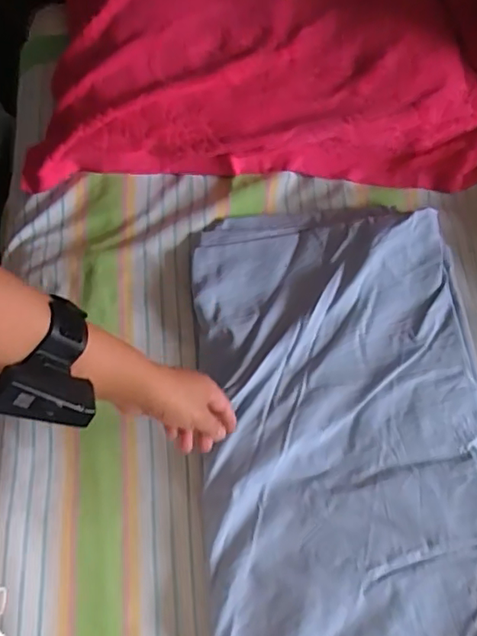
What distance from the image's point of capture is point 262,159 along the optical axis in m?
0.762

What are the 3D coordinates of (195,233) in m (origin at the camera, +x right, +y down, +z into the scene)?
(-0.057, -0.114, 0.742)

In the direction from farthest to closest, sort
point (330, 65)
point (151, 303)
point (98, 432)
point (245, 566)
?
1. point (330, 65)
2. point (151, 303)
3. point (98, 432)
4. point (245, 566)

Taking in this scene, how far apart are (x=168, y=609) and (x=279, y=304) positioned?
1.176ft

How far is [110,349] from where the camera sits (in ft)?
1.526

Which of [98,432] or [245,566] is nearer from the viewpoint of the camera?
[245,566]

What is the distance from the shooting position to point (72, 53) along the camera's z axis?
784 mm

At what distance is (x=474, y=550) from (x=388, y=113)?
543 millimetres

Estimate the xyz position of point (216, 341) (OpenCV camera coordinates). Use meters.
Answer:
(-0.027, 0.027, 0.690)

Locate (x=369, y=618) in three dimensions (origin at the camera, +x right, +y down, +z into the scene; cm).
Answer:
(13.2, 30.0, 57.8)

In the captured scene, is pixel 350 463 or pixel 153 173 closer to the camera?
pixel 350 463

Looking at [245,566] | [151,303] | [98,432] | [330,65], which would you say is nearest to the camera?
[245,566]

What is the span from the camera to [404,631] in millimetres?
572

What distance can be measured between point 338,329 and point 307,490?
19.2 cm

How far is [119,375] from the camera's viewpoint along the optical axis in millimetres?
474

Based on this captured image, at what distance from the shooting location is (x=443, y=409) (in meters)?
0.649

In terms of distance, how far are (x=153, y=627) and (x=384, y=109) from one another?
69.8 centimetres

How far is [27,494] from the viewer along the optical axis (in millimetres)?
655

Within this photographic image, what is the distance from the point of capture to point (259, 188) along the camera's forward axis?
0.755 m

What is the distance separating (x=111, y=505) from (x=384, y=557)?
1.002 ft

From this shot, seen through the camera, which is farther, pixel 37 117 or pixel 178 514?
pixel 37 117

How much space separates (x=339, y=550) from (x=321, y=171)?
501mm

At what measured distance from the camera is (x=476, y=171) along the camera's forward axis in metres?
0.783
